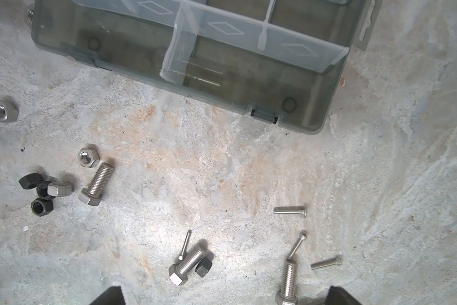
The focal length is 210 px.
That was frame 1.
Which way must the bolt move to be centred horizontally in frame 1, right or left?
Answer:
Right
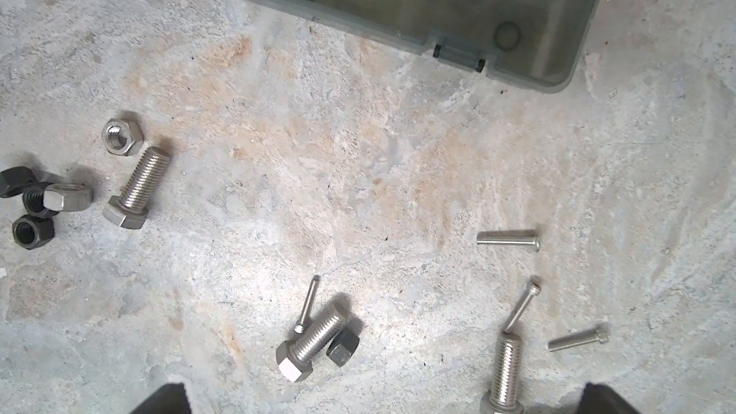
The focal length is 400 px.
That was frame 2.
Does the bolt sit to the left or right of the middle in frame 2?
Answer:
Left
